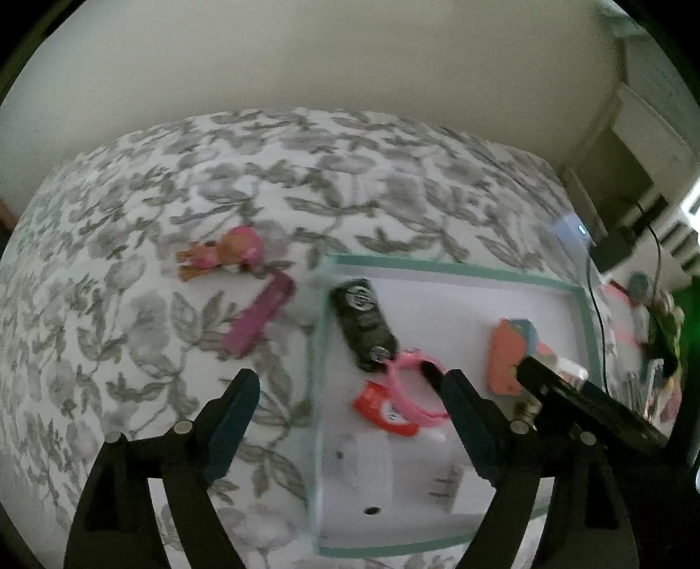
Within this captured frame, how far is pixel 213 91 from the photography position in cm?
32.0

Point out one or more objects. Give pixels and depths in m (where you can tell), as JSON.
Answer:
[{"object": "magenta bar", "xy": [260, 320], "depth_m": 0.205}, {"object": "small pink doll", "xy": [223, 256], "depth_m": 0.200}, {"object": "pink watch band", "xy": [411, 385]}, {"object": "black toy car", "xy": [363, 324], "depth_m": 0.186}]

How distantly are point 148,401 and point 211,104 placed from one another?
47.8 centimetres

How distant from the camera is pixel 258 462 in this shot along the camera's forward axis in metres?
0.167

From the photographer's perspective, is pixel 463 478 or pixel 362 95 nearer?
pixel 463 478

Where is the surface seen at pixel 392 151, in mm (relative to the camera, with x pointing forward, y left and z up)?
(310, -57, 195)

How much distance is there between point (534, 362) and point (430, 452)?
0.103 m

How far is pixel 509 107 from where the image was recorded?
0.326 metres

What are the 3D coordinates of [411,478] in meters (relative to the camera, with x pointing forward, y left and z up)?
(0.169, -0.047, -0.135)

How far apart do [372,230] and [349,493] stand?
0.759 feet

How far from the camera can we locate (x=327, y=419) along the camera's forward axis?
7.21 inches

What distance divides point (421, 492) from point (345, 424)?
0.085 meters

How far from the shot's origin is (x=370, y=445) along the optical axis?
145 mm

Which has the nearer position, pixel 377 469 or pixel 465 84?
pixel 377 469

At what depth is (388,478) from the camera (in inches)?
5.15

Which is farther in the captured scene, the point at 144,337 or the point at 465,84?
the point at 465,84

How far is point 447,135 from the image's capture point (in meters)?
0.346

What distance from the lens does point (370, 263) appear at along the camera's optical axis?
0.215 meters
